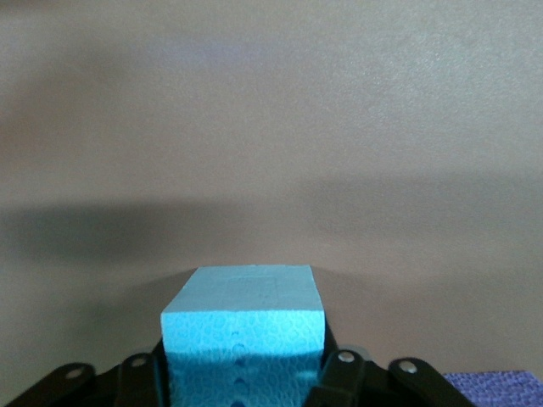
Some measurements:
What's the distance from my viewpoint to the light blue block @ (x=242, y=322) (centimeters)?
Depth: 11.9 cm.
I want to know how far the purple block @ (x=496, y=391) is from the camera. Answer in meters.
Roughly 0.177 m from the viewpoint.
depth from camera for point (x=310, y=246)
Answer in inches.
Around 6.9 in.
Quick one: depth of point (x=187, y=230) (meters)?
Maybe 0.175 m.
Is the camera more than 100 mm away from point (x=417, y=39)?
yes
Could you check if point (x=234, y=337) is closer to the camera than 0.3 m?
yes
